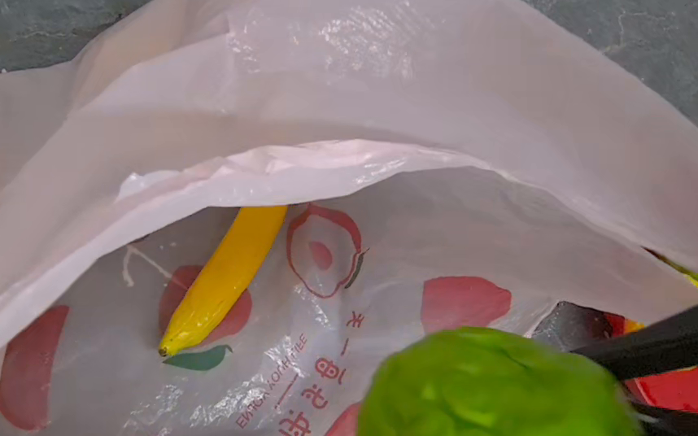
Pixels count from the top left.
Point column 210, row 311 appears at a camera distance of 308mm.
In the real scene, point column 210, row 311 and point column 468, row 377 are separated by 205mm, point to point.
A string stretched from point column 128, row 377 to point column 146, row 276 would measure 57mm.
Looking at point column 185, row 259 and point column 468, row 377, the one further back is point column 185, row 259.
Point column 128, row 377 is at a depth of 291mm.
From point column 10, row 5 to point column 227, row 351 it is 248mm.
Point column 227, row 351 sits 320mm from the camera.
